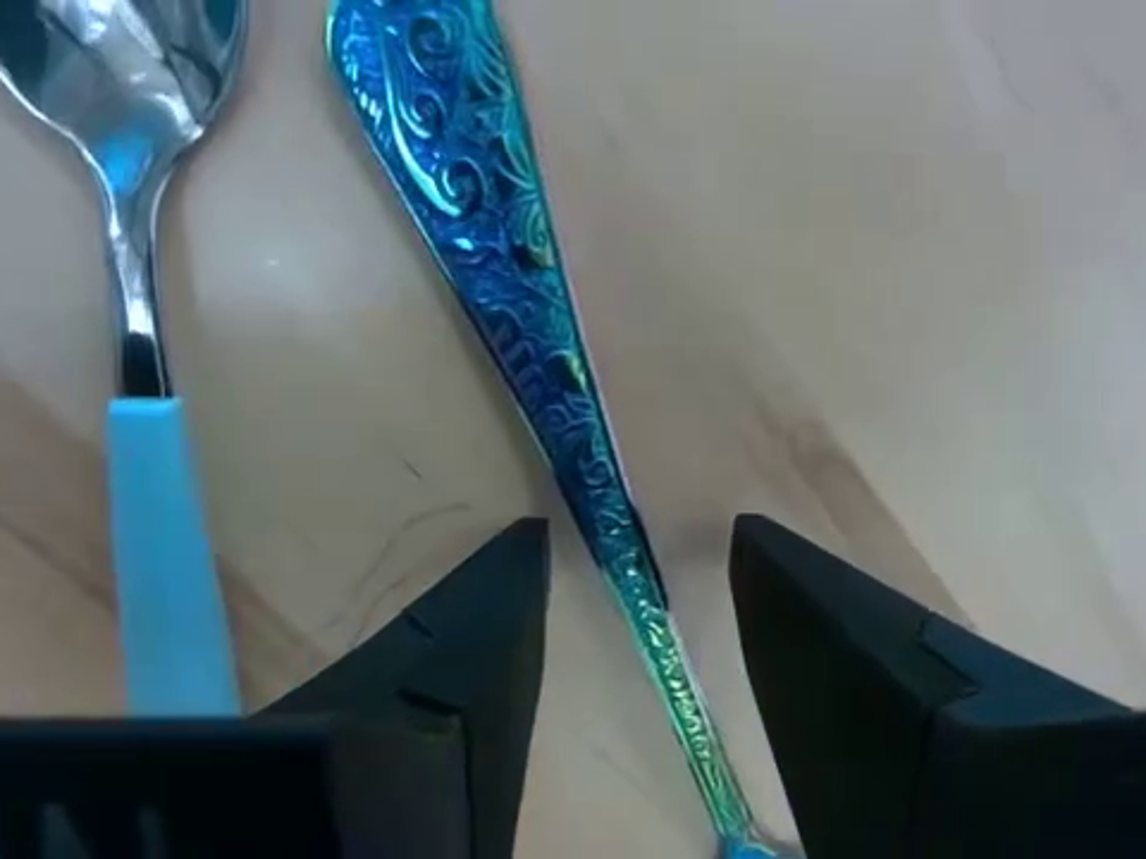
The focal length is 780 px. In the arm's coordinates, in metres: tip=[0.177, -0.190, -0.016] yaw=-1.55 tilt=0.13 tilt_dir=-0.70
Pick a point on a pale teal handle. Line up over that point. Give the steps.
Pale teal handle: at (173, 561)
Where the gripper would land: (661, 564)
Gap right in the picture ≈ -0.061 m
Gap up in the picture ≈ 0.007 m
Picture right, in the arm's axes = (cos(yaw), sin(yaw)) = (cos(-1.55), sin(-1.55)) = (0.021, -1.000)
Picture up, in the arm's axes = (-sin(yaw), cos(yaw)) = (1.000, 0.021)
Move = gap right · picture right + gap up · picture up = -0.061 · (0.021, -1.000) + 0.007 · (1.000, 0.021) = (0.006, 0.061) m
New position = tip + move = (0.177, -0.190) + (0.006, 0.061) = (0.183, -0.129) m
Length of the move = √(0.006² + 0.061²) = 0.061 m
Lined up to begin with (within 0.02 m)? 0.061 ≥ 0.02, so no
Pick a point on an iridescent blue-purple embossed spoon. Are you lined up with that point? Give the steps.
Iridescent blue-purple embossed spoon: at (516, 337)
Where the gripper would land: (661, 564)
Gap right in the picture ≈ -0.019 m
Gap up in the picture ≈ 0.032 m
Picture right, in the arm's axes = (cos(yaw), sin(yaw)) = (cos(-1.55), sin(-1.55)) = (0.021, -1.000)
Picture up, in the arm's axes = (-sin(yaw), cos(yaw)) = (1.000, 0.021)
Move = gap right · picture right + gap up · picture up = -0.019 · (0.021, -1.000) + 0.032 · (1.000, 0.021) = (0.032, 0.020) m
New position = tip + move = (0.177, -0.190) + (0.032, 0.020) = (0.209, -0.170) m
Length of the move = √(0.032² + 0.020²) = 0.038 m
Lined up (within 0.02 m)? 0.038 ≥ 0.02, so no
